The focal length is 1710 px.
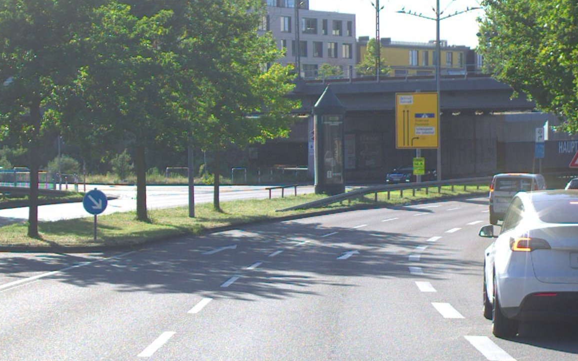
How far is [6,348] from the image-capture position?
17.0 m

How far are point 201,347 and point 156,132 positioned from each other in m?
33.7

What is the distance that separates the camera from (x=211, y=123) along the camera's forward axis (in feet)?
205

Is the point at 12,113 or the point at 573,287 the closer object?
the point at 573,287

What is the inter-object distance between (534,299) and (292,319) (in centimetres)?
509

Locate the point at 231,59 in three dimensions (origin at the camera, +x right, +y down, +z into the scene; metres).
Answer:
(-1.75, -3.68, 52.57)

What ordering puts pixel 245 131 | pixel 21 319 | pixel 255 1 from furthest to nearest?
1. pixel 245 131
2. pixel 255 1
3. pixel 21 319

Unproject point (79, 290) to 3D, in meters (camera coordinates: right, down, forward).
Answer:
(-3.21, 1.67, 26.31)

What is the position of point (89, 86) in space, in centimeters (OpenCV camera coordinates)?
(-490, -230, 4232)

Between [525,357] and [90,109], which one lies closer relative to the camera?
[525,357]

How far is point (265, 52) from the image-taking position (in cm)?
5709

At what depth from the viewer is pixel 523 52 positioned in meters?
41.2

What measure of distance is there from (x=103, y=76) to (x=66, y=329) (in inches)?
824

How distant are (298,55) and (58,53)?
18.4 metres

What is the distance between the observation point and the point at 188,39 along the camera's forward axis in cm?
5058

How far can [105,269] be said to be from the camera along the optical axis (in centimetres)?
3279

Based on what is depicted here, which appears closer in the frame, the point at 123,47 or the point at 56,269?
the point at 56,269

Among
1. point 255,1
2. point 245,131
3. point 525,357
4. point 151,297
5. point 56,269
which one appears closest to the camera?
point 525,357

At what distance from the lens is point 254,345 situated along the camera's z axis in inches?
702

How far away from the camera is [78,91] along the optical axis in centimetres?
4159

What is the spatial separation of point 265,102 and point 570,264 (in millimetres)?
46682

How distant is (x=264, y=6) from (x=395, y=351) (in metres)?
39.0

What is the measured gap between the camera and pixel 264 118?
63.3m
